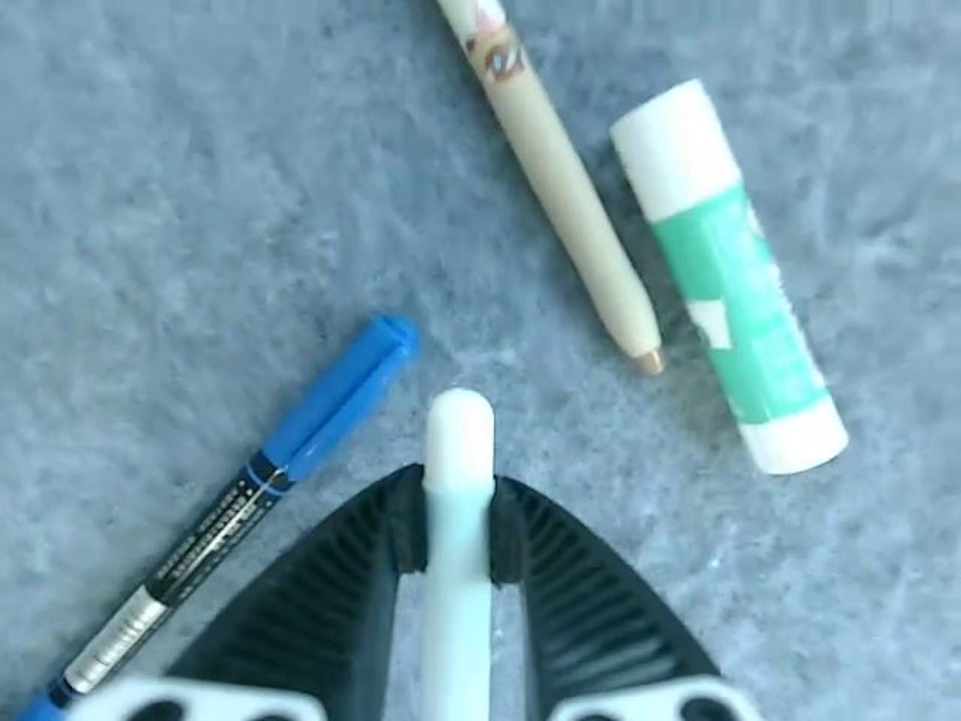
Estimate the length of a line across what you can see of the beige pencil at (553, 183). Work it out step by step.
True size ≈ 1.2 cm
Opposite edges: (535, 193), (585, 168)
Size in the image = √((585 − 535)² + (193 − 168)²) = 56 px
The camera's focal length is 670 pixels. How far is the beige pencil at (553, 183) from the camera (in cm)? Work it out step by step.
Distance = focal length × true size ÷ size in the image = 670 × 1.2 ÷ 56 = 14.4 cm
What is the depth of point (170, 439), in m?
0.151
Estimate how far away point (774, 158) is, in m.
0.149
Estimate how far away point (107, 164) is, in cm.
14.3
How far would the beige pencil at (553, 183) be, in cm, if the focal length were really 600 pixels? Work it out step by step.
Distance = focal length × true size ÷ size in the image = 600 × 1.2 ÷ 56 = 12.9 cm
